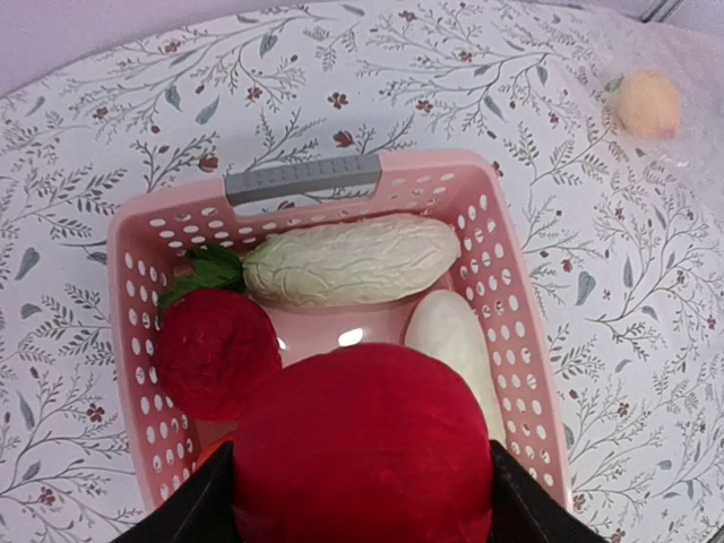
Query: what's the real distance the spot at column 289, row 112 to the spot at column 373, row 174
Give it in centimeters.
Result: 13.9 cm.
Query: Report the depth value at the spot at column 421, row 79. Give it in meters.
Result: 0.317 m.
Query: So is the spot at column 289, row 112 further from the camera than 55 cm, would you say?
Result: No.
